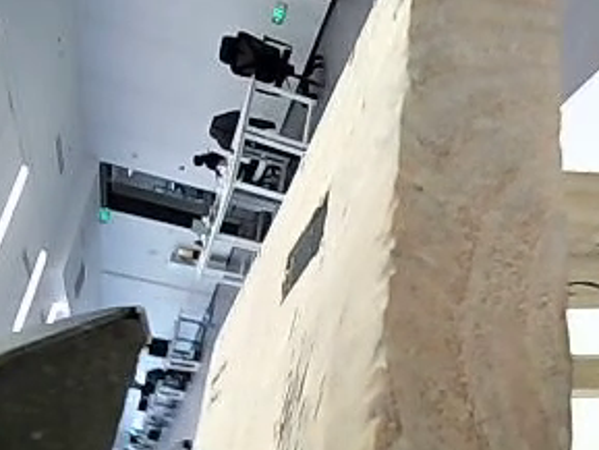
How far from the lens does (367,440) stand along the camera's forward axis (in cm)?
6.9

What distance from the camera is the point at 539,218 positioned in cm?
8.6

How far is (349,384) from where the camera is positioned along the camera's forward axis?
78 millimetres

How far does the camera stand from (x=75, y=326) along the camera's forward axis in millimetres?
85

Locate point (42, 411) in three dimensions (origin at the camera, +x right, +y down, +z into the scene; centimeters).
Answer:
(-2.9, 2.2, 7.5)

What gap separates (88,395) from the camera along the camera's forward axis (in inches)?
3.28

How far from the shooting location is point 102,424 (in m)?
0.09

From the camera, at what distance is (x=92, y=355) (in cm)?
8.6

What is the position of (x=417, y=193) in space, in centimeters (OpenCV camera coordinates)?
(1.6, -0.4, 8.5)

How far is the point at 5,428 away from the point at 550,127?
82mm

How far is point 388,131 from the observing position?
0.311 ft

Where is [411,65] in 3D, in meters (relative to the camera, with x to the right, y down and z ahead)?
(0.017, -0.024, 0.096)

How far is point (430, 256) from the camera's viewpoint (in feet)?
0.26
